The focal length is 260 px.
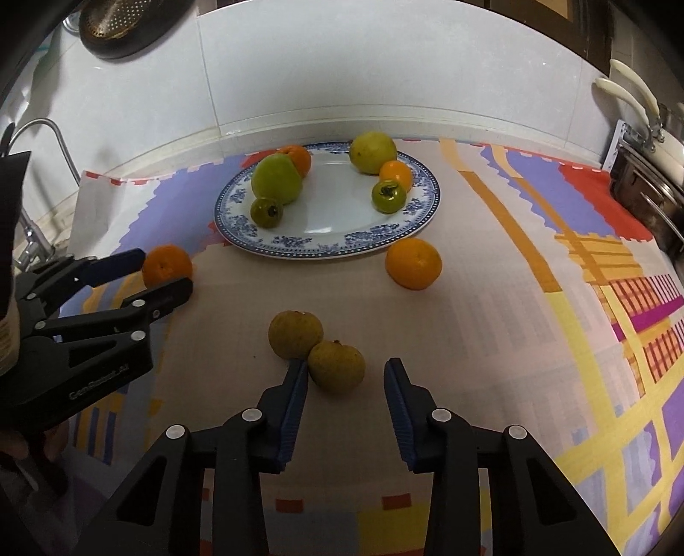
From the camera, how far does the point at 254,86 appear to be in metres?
0.246

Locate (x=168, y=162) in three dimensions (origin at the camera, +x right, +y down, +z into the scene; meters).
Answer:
(-0.267, -0.198, 0.293)

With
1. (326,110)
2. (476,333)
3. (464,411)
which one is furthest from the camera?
(326,110)

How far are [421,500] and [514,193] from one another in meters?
0.311

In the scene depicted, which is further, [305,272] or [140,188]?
[140,188]

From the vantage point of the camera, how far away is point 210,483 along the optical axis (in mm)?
94

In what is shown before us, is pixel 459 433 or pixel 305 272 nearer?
pixel 459 433

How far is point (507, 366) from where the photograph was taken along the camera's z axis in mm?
127

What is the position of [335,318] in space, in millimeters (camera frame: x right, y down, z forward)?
(-6, 14, 154)

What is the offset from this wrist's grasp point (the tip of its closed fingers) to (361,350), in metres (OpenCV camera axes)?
(0.007, -0.006, 0.011)

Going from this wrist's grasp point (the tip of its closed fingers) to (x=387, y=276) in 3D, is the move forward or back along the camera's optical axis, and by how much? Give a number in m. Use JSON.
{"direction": "forward", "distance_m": 0.043}

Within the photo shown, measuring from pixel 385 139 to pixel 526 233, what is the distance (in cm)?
16.6

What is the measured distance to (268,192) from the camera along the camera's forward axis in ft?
0.678

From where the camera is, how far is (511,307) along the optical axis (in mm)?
152

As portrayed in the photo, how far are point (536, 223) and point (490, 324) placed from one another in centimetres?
15.4

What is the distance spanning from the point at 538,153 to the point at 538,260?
288 millimetres

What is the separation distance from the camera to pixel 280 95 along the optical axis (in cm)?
26.2

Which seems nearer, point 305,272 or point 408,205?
point 305,272

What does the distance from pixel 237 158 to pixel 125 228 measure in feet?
0.596

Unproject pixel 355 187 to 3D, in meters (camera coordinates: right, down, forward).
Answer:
(0.010, -0.105, 0.244)

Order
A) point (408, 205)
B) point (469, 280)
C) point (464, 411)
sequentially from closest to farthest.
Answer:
point (464, 411) → point (469, 280) → point (408, 205)

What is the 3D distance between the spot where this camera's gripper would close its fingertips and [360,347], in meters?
0.016

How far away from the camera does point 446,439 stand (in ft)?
0.213

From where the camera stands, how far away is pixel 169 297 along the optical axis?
13.0cm

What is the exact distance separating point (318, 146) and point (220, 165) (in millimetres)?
138

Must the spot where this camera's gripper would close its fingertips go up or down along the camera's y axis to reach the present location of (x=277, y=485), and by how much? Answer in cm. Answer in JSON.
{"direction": "down", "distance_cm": 5.3}

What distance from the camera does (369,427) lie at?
11.4 centimetres
